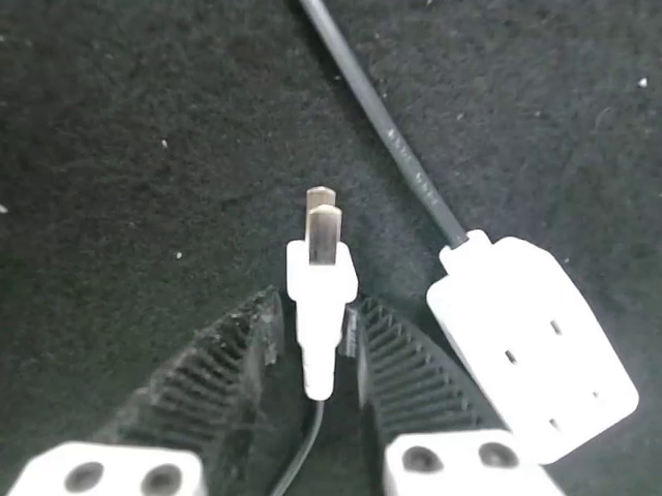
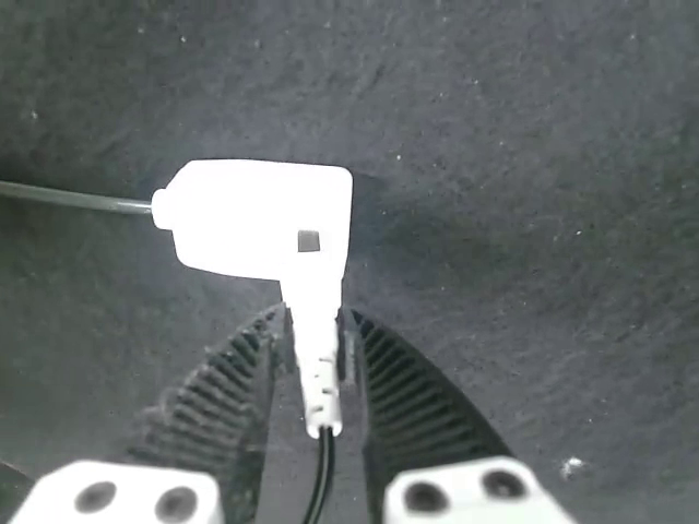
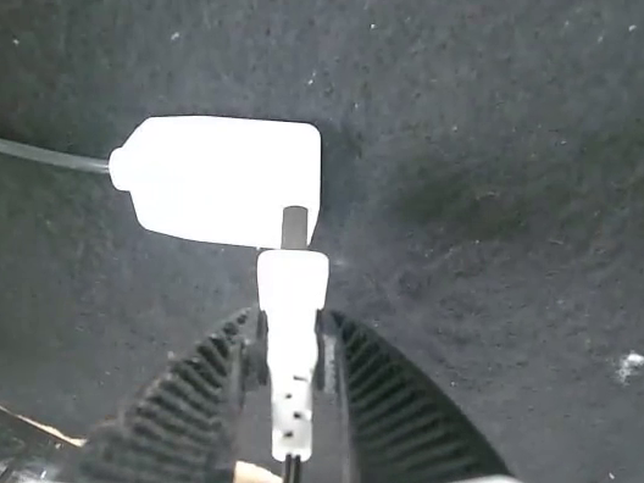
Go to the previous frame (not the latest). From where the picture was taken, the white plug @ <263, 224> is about 12.9 cm away.
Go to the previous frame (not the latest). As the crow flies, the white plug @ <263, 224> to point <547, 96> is 8.0 cm.
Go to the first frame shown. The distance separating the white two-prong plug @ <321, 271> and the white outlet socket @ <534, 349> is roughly 5.1 cm.
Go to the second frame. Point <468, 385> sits 18.6 cm from the camera.
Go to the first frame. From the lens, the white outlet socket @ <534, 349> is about 10.5 cm away.
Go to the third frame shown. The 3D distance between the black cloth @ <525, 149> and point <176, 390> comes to 10.4 cm.
